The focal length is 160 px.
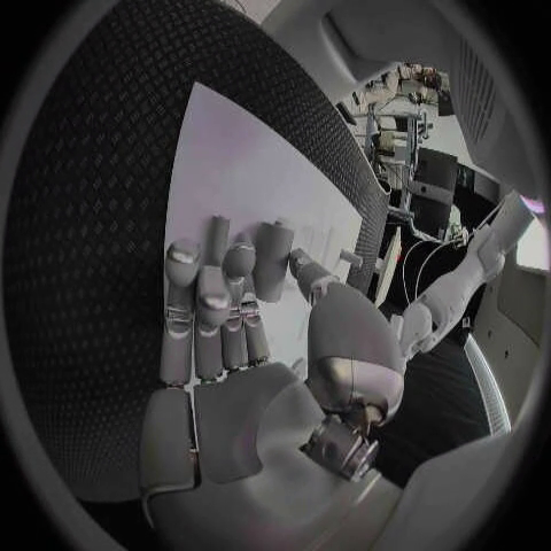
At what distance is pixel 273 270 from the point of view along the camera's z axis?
0.449 ft

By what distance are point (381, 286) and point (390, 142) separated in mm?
973

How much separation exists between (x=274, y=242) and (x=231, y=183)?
5.5 centimetres

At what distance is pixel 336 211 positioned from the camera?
0.237 metres

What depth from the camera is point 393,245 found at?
1.042 m

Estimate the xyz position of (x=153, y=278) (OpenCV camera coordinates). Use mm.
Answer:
(-94, 2, 101)

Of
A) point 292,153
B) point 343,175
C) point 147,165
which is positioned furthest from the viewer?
point 343,175

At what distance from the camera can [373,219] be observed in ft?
1.374

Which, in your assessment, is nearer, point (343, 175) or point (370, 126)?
point (343, 175)

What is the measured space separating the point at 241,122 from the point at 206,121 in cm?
3.1

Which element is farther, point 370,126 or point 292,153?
point 370,126

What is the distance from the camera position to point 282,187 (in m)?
0.152

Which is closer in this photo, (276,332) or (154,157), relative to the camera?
(154,157)

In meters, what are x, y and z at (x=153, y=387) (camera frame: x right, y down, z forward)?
(-0.126, 0.096, 0.118)

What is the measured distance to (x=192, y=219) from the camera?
105mm

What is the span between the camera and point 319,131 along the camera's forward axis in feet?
0.542

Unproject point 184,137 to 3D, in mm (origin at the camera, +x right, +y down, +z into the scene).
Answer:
(-62, -78, 81)

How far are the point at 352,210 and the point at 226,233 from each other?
10.88 inches

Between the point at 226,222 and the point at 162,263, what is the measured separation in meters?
0.059

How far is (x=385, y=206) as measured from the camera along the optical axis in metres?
0.495

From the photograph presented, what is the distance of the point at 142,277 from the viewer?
0.095 meters

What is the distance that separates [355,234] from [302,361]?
0.847ft

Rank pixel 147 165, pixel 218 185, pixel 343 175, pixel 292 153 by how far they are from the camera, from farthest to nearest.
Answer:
pixel 343 175, pixel 292 153, pixel 218 185, pixel 147 165
